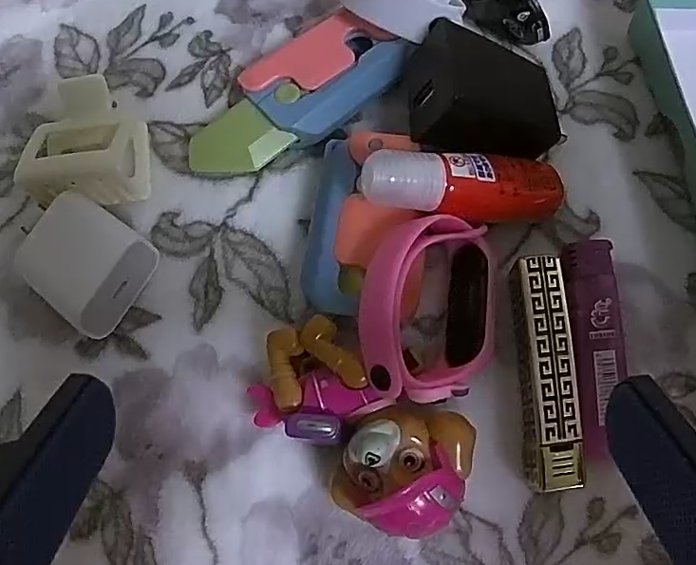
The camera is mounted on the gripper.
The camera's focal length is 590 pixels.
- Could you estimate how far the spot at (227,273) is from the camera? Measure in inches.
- about 8.7 in
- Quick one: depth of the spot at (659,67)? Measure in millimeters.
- about 212 mm
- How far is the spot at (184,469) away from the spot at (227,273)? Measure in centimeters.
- about 7.6 cm
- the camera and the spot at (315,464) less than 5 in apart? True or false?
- false
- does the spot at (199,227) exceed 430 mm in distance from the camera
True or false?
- false
